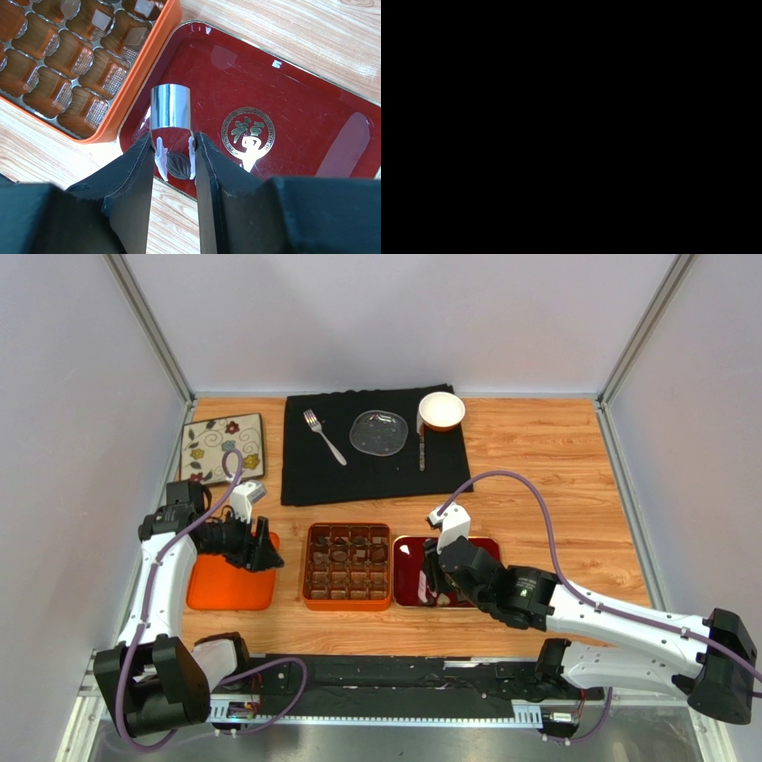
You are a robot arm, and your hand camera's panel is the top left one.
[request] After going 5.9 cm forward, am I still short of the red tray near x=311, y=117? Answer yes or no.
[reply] Yes
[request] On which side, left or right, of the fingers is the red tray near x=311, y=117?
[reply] Right
